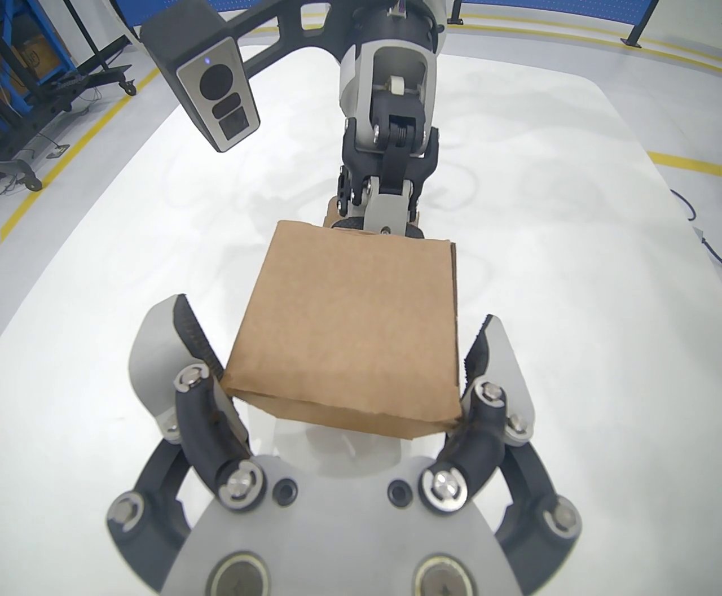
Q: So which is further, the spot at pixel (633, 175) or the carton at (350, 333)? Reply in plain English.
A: The spot at pixel (633, 175) is the farther one.
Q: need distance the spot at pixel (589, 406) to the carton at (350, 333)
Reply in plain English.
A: About 171 mm, straight-line.
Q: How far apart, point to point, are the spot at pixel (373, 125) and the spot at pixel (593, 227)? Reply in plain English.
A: Roughly 239 mm.
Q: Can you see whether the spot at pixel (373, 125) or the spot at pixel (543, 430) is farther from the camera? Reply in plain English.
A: The more distant is the spot at pixel (543, 430).
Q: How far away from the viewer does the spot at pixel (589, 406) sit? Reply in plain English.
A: 159 mm, roughly.
